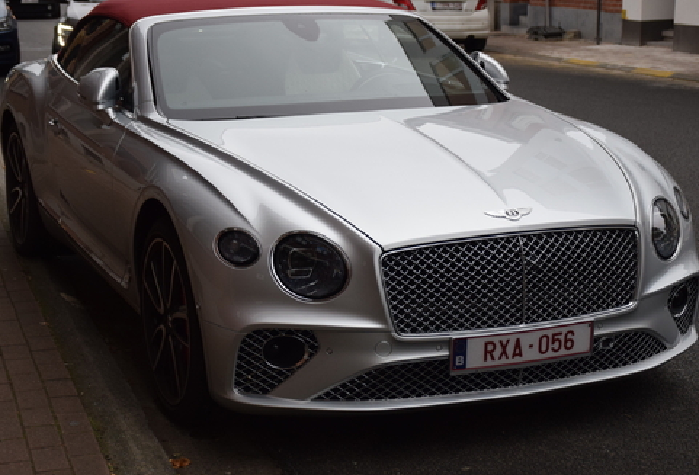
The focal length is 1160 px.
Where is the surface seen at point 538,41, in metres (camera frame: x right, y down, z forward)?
(3.64, -3.78, 22.33)

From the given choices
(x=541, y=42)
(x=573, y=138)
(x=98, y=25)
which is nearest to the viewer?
(x=573, y=138)

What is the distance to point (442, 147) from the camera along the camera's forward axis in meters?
4.49

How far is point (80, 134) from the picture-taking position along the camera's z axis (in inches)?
217

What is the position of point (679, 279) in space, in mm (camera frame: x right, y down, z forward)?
(1219, 156, 4256)

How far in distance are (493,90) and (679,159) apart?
15.5 ft

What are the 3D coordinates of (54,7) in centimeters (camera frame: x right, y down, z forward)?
(-775, -603, 3077)

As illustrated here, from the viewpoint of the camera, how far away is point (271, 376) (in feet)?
12.9

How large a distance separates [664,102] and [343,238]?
34.5 ft

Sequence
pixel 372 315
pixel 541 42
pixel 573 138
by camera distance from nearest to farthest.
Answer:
pixel 372 315, pixel 573 138, pixel 541 42

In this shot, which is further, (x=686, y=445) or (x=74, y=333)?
(x=74, y=333)

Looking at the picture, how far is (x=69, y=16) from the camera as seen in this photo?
649 inches

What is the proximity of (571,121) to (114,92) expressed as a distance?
2.07 meters

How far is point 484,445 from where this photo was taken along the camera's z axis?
4129 millimetres

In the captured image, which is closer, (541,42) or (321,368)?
(321,368)

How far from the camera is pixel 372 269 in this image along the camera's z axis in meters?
3.77

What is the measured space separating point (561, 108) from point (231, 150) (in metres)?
9.30

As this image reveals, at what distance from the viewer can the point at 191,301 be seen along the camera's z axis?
13.4 feet

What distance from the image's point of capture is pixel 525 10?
2540 centimetres

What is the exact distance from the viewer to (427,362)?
3857 millimetres

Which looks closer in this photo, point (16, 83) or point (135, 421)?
point (135, 421)

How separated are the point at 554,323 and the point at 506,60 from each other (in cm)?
1595

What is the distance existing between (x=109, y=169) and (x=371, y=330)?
1.73 m
